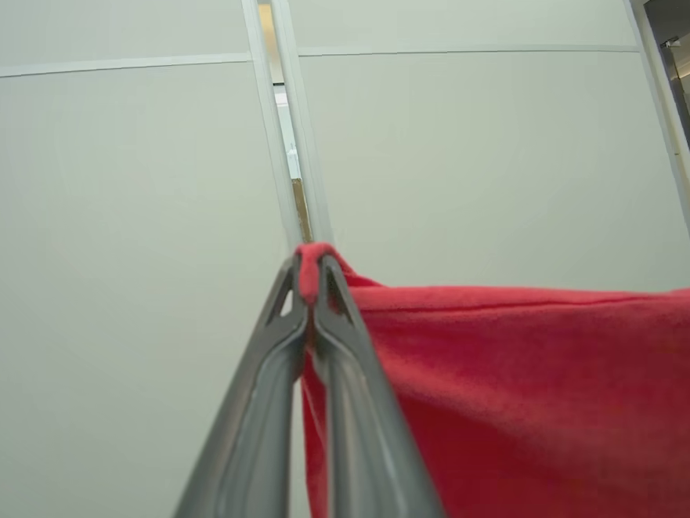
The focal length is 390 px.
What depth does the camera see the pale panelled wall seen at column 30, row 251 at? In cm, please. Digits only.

57.2

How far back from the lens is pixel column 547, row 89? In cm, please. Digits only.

98.5

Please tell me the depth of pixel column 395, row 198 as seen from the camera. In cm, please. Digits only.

81.1

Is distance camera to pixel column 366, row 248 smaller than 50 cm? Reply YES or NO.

NO.

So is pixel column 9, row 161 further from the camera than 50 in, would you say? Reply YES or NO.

NO.

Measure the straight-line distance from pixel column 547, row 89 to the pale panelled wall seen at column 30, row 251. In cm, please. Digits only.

117.4

